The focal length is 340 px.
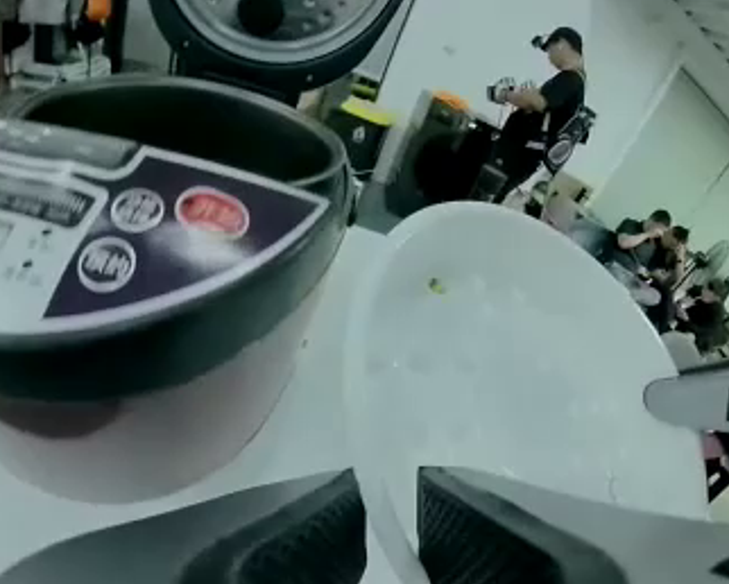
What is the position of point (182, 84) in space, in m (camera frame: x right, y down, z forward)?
(-0.174, -0.195, 0.278)

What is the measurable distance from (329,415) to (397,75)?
2.903 meters

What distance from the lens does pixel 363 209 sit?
92.10 inches

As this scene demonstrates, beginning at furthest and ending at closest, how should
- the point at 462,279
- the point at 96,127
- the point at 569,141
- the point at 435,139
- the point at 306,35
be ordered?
the point at 435,139, the point at 569,141, the point at 306,35, the point at 96,127, the point at 462,279

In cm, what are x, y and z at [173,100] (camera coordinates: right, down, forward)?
(-18.1, -18.0, 27.9)

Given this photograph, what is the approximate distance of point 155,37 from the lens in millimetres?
2386

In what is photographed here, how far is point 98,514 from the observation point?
0.174 metres

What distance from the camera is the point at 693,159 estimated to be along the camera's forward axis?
8.730ft

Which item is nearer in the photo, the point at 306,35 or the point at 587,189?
the point at 306,35

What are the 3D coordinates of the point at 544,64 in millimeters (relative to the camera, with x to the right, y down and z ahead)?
(1450, -1902, 2305)

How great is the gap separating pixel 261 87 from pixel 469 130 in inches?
82.66

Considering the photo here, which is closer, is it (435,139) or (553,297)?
(553,297)

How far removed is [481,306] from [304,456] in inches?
7.69

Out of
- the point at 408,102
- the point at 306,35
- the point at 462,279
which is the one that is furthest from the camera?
the point at 408,102

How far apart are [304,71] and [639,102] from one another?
12.082 feet

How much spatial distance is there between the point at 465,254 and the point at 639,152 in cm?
395.8

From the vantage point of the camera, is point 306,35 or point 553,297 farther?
point 306,35

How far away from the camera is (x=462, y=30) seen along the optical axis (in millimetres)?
2224

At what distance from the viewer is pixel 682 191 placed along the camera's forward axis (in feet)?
9.557

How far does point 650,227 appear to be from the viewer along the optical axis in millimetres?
2449

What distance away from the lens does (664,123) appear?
2474 millimetres

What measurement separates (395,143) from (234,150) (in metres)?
2.653

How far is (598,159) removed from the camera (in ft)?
9.120
